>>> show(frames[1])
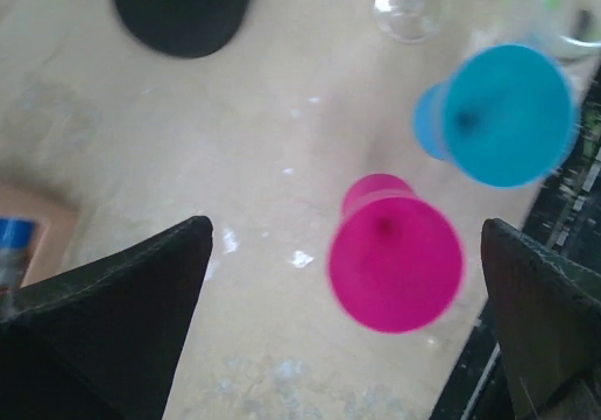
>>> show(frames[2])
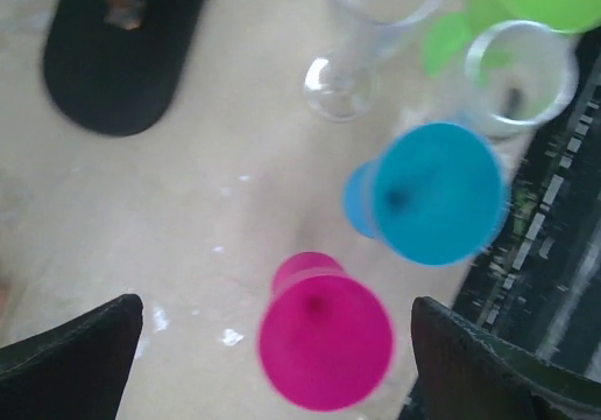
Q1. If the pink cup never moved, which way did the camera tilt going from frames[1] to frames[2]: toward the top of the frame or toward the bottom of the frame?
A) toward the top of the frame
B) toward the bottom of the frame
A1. A

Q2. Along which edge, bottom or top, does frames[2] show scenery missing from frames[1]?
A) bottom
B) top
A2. B

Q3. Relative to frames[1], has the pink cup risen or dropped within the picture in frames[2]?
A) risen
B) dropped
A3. B

